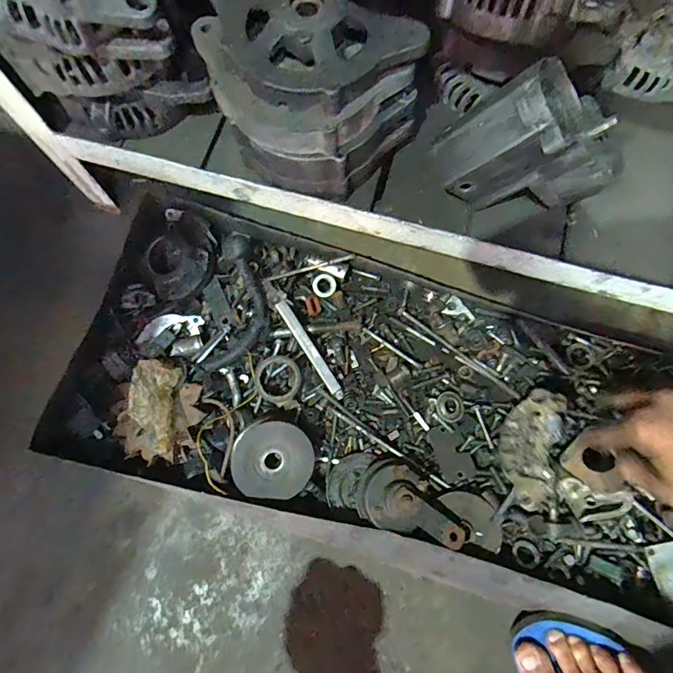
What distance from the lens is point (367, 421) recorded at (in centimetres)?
48.0

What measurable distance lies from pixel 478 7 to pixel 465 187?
0.155m

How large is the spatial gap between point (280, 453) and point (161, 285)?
238 millimetres

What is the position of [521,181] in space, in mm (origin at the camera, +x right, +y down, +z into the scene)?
(160, -134, 377)

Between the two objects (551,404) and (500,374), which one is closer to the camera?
(551,404)

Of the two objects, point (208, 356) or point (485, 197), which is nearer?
point (485, 197)

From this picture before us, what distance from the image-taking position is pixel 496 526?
425 mm

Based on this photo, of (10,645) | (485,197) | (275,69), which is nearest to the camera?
(275,69)

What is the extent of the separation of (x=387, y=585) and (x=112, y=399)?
1.165 feet

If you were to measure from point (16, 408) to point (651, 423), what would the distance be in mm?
716

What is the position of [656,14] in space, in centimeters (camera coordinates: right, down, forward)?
(30.2, -30.4, 41.1)

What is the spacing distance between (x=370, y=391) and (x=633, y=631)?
32.8 centimetres

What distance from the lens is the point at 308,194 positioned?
0.413 m

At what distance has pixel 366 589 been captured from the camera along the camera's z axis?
17.79 inches

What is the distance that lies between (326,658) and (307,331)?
0.334 meters

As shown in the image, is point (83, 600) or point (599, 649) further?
point (83, 600)

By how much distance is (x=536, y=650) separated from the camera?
40.8 cm

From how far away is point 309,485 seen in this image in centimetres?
45.0

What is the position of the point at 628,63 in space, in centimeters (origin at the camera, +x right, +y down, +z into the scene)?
(29.2, -27.3, 43.4)

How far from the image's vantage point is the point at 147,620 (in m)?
0.444

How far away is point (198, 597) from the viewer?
44.9 cm

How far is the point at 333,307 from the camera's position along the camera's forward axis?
50.6cm

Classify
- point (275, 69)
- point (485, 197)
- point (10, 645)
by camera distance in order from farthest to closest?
point (10, 645), point (485, 197), point (275, 69)
